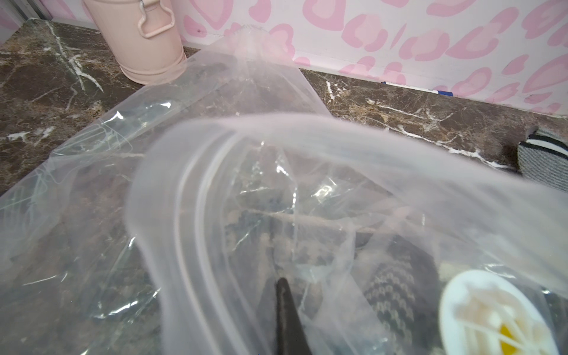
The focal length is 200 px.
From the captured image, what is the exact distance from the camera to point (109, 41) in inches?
9.46

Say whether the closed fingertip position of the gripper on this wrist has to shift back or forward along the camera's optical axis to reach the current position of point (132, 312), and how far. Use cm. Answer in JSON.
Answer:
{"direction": "forward", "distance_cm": 8.5}

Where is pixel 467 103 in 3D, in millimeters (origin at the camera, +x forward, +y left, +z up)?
(377, -362, 131)

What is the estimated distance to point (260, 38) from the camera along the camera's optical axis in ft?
1.13

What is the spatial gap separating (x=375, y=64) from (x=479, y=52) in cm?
16.7

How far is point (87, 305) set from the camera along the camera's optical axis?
0.18 metres

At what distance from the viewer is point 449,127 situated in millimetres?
343

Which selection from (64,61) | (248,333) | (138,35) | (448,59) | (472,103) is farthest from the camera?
(472,103)

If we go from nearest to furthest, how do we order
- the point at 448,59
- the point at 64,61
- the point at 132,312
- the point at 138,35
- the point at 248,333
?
1. the point at 248,333
2. the point at 132,312
3. the point at 138,35
4. the point at 64,61
5. the point at 448,59

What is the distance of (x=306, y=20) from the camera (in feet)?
1.06

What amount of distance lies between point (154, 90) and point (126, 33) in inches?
2.60

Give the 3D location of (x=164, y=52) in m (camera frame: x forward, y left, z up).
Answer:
(0.262, 0.150, 0.154)

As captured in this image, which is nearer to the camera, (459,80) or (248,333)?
(248,333)

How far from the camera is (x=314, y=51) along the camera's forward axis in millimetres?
361

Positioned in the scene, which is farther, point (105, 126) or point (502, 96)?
point (502, 96)

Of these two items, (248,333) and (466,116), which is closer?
(248,333)

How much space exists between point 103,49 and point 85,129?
14.6 centimetres

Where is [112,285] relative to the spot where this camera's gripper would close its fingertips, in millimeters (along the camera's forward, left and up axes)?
(92, 156, -45)

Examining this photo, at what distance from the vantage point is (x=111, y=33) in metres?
0.23

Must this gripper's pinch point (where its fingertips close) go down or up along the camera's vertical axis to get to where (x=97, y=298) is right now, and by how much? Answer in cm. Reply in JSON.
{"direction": "down", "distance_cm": 5.4}

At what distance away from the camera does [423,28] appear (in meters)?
0.32

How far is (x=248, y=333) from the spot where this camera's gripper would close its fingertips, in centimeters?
8.2

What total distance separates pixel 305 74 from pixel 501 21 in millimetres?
304

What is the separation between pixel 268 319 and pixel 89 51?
426mm

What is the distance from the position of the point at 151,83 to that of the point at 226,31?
0.510 feet

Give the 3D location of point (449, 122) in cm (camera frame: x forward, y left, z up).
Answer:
(34.8, -30.2, 9.0)

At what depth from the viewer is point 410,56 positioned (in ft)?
1.17
